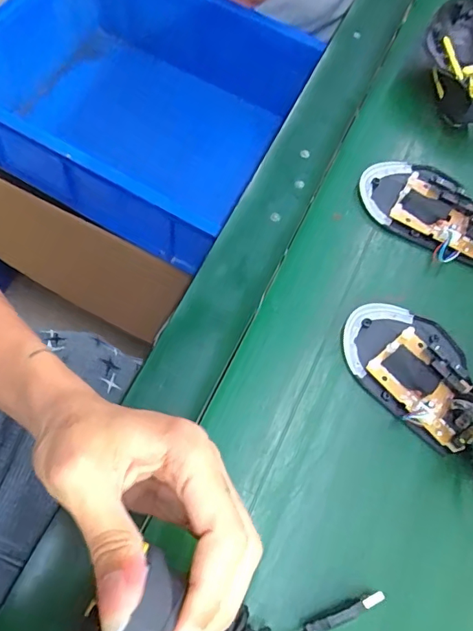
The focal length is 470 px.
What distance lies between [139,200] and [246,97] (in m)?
0.389

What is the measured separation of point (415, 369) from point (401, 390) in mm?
18

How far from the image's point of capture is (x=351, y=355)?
331 mm

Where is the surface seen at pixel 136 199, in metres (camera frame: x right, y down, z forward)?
(-0.136, -0.152, 0.627)

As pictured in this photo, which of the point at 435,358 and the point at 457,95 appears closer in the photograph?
the point at 435,358

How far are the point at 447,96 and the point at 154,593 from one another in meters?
0.432

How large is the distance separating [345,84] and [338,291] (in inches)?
8.35

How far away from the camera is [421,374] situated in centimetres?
32.5

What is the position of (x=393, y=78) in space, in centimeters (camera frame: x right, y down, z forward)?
(13.5, -20.6, 45.0)

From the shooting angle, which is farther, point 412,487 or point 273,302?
point 273,302

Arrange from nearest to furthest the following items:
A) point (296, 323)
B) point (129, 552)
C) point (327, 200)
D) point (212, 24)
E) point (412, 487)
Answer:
point (129, 552) < point (412, 487) < point (296, 323) < point (327, 200) < point (212, 24)

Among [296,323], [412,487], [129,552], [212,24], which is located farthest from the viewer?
[212,24]

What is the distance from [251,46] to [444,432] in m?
0.731

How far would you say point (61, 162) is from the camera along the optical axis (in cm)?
64.7

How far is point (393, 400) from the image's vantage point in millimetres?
319

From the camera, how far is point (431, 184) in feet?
1.281

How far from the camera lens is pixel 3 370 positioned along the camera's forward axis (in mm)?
242

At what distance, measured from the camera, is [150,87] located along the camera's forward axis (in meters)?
0.924

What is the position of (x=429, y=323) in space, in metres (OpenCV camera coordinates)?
(0.135, 0.008, 0.348)

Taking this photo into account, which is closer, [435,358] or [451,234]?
[435,358]

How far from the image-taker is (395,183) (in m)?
0.396

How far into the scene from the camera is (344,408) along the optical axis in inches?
12.60

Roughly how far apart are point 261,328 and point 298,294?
38 millimetres
